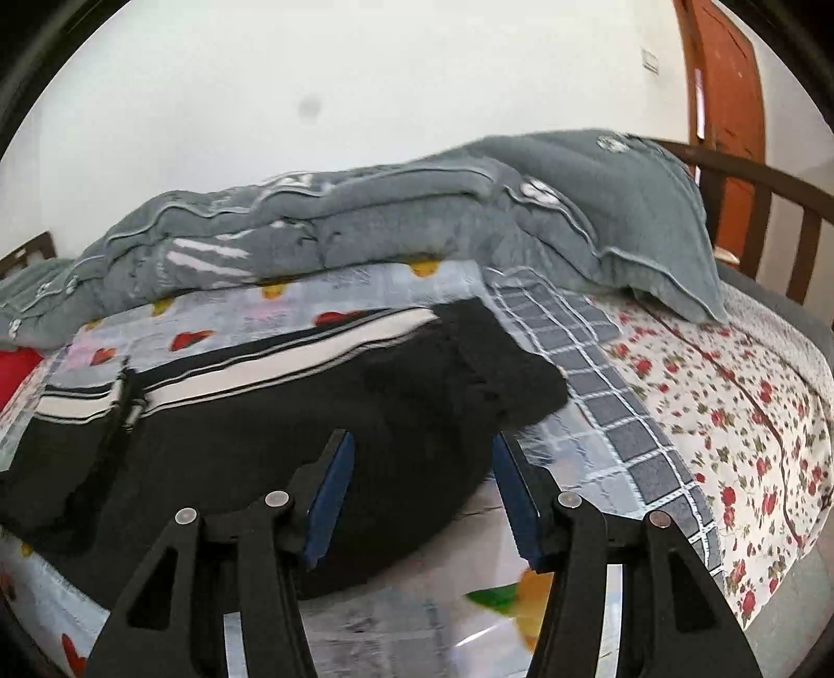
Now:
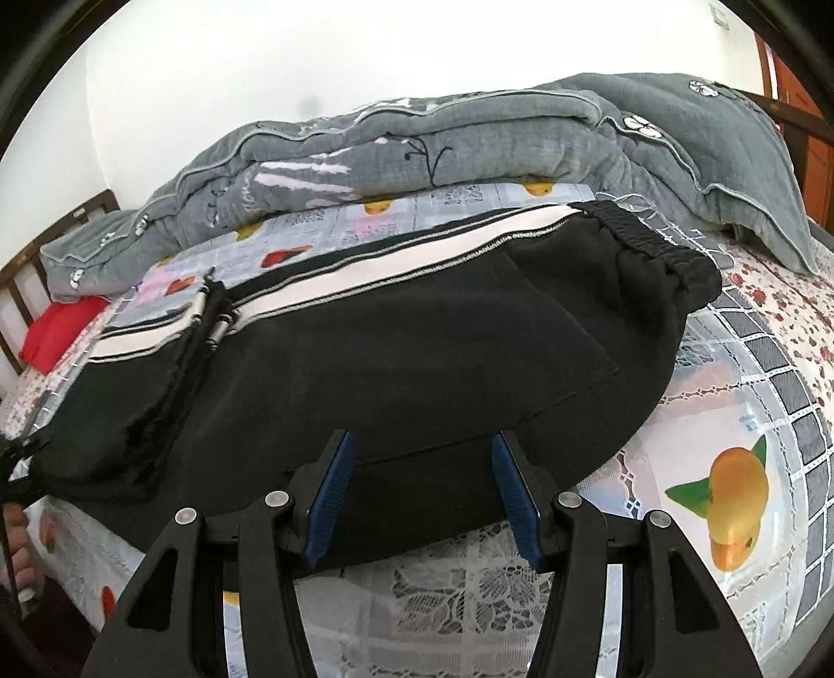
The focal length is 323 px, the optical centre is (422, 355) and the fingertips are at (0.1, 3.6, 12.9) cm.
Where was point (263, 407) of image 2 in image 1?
[172, 487]
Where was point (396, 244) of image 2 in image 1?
[272, 347]
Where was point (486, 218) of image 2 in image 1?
[350, 322]
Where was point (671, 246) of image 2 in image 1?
[512, 359]
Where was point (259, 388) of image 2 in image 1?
[168, 470]
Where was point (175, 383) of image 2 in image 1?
[100, 461]
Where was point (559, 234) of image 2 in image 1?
[408, 346]
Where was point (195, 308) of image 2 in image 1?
[114, 393]
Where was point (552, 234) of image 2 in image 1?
[402, 346]
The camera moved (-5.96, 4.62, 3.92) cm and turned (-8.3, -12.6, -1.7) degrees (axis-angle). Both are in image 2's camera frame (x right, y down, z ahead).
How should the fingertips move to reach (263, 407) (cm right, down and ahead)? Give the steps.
Same point in image 1: (172, 487)
Lens distortion: too large to triangulate
Depth by eye ≈ 16.1 cm
Right of the camera ≈ -8.8 cm
Down from the camera ≈ 2.9 cm
From the fingertips = (right, down, depth) - fingertips = (-8.8, 2.9, 16.1) - (0.1, 3.6, 12.9) = (-8.9, -0.7, 3.2) cm
Between the fingers? no
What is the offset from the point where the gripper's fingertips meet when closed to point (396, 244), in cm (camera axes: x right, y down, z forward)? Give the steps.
Same point in image 1: (272, 347)
Lens distortion: too large to triangulate
Depth by eye ≈ 28.1 cm
Right of the camera ≈ -2.4 cm
Down from the camera ≈ -10.0 cm
From the fingertips = (right, down, depth) - fingertips = (-2.4, -10.0, 28.1) - (0.1, 3.6, 12.9) = (-2.5, -13.6, 15.2) cm
Between the fingers? no
